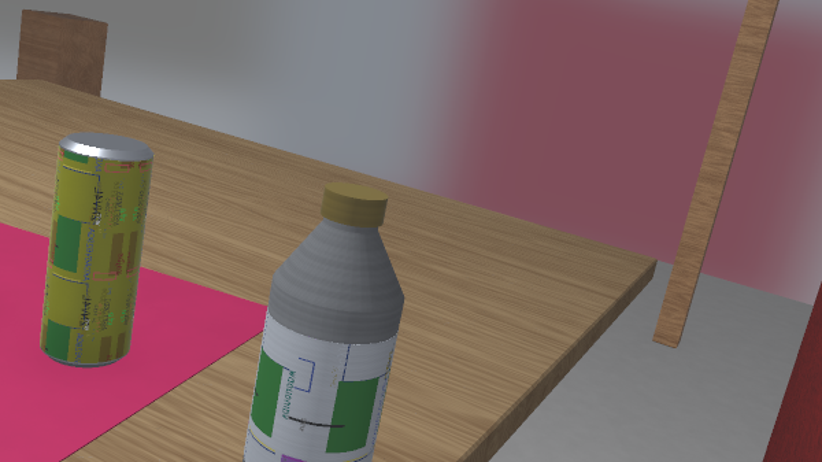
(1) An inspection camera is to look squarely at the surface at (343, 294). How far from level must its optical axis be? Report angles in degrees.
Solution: 32 degrees
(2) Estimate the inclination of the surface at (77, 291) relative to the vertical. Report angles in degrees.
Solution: 0 degrees
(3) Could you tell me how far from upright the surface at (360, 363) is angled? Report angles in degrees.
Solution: 0 degrees
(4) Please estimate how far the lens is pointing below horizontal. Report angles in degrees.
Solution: 14 degrees
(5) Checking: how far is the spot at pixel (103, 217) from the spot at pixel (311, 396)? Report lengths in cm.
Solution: 17.8 cm
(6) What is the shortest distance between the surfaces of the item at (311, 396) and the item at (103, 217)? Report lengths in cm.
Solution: 12.2 cm
